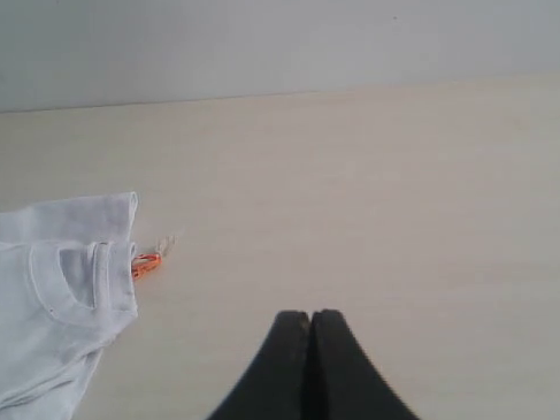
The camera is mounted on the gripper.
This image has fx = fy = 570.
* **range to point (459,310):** 358 millimeters
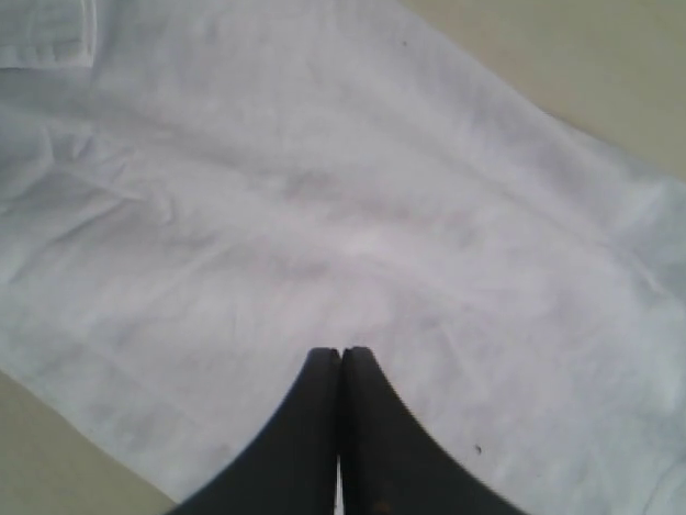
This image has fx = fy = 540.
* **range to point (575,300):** 240 millimeters
